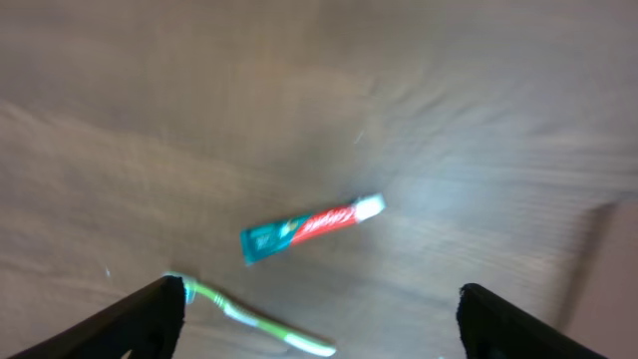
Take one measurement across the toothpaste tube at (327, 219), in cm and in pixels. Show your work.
Physical span ≈ 15.5 cm
Edge pixels: (243, 248), (383, 201)
Apparent span = √((383 − 243)² + (248 − 201)²) = 148 px
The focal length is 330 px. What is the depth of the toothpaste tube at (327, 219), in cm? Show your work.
Depth = focal length × physical span / apparent span = 330 × 15.5 / 148 = 34.6 cm
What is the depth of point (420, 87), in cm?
34.4
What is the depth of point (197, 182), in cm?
35.9
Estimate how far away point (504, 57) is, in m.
0.34
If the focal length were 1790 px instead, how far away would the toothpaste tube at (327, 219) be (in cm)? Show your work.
Depth = focal length × physical span / apparent span = 1790 × 15.5 / 148 = 187.5 cm
